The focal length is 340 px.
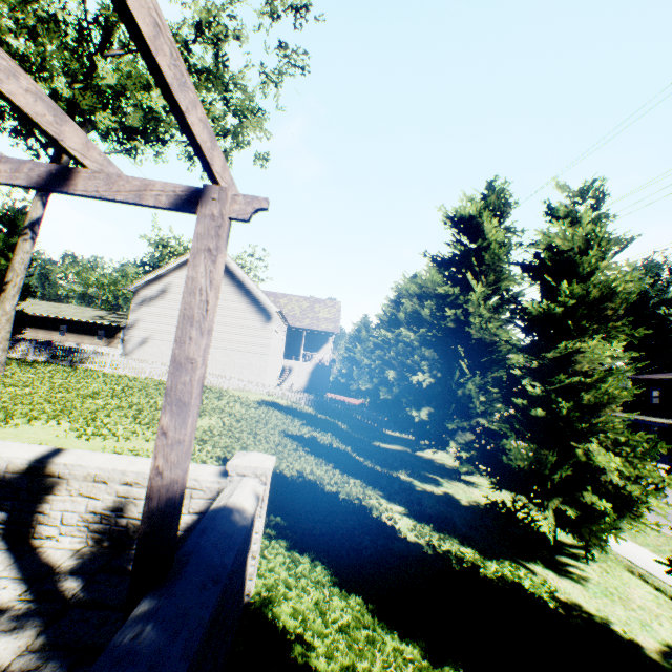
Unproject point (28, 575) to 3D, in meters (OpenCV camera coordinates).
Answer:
(-2.57, 2.01, 2.81)

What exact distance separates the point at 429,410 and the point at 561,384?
5.72m

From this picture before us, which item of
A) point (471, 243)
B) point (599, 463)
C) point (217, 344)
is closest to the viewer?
point (599, 463)

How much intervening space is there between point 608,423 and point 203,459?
31.0 feet

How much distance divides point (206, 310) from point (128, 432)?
28.3 feet

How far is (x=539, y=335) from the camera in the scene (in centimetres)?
852

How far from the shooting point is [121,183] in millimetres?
2033

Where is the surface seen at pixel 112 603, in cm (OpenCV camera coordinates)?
(-175, 210, 264)

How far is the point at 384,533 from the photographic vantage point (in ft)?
21.9

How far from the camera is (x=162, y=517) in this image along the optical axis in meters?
1.82

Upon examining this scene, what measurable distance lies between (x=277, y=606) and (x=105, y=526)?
2.04 meters

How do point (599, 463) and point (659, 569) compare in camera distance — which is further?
point (659, 569)

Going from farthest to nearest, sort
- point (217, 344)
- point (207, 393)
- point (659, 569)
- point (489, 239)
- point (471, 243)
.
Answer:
point (217, 344) > point (207, 393) > point (471, 243) > point (489, 239) > point (659, 569)

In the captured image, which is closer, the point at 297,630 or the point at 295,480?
the point at 297,630

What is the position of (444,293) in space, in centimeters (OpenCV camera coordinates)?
(431, -169, 1333)

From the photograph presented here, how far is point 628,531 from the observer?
6.91m

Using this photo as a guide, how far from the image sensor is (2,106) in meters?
13.9

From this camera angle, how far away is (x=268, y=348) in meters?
24.5

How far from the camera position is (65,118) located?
180cm

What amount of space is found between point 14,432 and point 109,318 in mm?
47278

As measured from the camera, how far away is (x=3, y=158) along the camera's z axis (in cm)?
200

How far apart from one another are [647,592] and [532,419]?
12.3ft
